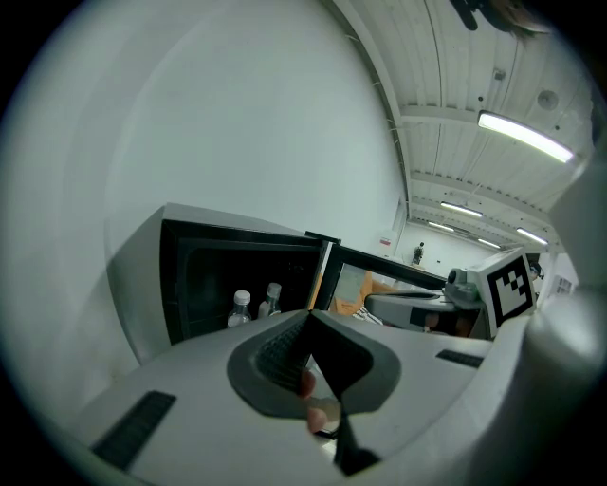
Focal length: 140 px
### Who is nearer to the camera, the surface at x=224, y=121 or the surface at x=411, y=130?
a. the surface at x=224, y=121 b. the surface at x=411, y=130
a

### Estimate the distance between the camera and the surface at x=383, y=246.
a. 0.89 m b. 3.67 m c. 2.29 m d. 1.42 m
c

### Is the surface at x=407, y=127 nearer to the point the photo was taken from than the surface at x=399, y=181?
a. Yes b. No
a

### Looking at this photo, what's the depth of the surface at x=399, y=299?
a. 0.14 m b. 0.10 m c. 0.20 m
a

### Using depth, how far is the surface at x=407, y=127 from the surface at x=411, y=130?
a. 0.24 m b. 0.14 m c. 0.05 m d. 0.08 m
a

